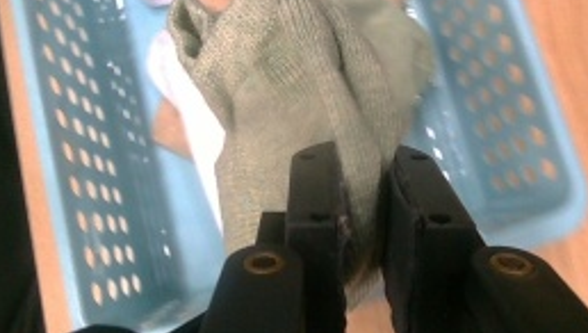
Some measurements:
blue basket pixel: (x=55, y=174)
sensor-to-spot at pixel (x=586, y=101) distance: 11.5 in.
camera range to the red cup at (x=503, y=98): Not in this picture.
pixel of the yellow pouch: Yellow pouch not found.
